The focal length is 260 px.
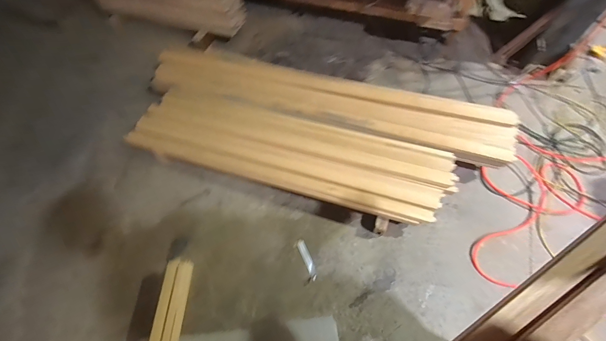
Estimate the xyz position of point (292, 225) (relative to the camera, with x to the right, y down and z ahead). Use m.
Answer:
(-0.055, 0.280, 1.347)

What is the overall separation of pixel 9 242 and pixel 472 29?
126.18 inches

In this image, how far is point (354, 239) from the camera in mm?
1292

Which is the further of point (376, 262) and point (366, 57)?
point (366, 57)

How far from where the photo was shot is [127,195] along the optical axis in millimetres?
1495

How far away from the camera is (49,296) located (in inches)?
53.47

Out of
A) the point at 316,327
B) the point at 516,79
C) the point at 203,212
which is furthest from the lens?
the point at 516,79

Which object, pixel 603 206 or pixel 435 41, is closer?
pixel 603 206

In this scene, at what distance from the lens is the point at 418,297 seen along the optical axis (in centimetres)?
118.5

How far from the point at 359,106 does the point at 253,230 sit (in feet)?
2.913

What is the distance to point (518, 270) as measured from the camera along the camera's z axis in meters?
1.208

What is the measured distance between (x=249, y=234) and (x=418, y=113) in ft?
3.643

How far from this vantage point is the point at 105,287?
1.297m

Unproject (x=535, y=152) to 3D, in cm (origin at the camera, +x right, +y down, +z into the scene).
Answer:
(128.1, -9.7, 145.0)

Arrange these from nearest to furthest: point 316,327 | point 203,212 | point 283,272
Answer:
point 316,327
point 283,272
point 203,212

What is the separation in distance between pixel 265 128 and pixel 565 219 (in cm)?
155.7

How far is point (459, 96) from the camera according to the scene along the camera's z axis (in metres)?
1.691

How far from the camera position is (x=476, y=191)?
54.86 inches

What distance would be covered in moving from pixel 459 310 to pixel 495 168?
72.9 cm

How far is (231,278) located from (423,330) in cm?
88.8

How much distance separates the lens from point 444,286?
3.920 ft

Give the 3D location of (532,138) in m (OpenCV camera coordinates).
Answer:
(1.285, -0.178, 1.472)

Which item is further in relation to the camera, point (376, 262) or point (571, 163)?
point (571, 163)
